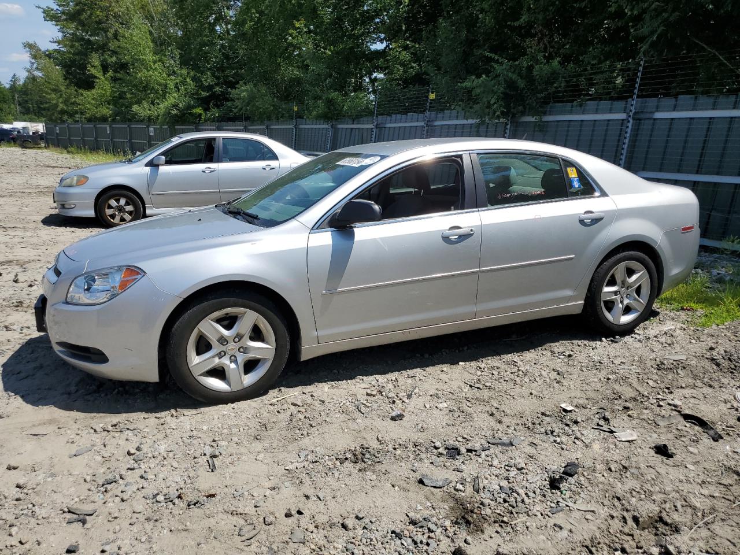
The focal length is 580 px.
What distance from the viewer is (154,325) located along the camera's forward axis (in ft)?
11.3

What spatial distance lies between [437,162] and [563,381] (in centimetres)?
181

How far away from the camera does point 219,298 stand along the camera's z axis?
352 centimetres

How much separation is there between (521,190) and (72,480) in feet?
11.4

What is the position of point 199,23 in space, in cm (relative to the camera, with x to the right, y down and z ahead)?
(-1043, -1551, 3519)

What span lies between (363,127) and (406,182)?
11.7 meters

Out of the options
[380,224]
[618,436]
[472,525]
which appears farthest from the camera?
[380,224]

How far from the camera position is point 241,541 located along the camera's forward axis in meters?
2.46

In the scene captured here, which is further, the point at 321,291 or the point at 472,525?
the point at 321,291

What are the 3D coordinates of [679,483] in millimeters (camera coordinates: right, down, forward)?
(1524, 1014, 2842)

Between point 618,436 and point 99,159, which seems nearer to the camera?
point 618,436

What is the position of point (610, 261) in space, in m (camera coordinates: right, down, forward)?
(1.92, -0.13, 4.62)

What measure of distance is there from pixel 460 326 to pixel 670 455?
63.6 inches

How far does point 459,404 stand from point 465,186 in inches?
62.6

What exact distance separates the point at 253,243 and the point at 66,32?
57.8m

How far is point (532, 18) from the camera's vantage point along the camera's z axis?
13.1 meters

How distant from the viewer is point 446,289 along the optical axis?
13.4 feet

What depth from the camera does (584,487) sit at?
111 inches

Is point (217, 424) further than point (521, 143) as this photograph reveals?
No

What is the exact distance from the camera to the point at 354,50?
2181 cm

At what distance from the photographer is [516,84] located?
33.2ft

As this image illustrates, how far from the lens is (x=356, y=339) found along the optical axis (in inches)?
156

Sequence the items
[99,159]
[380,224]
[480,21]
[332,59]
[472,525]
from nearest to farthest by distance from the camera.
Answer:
[472,525] < [380,224] < [480,21] < [332,59] < [99,159]
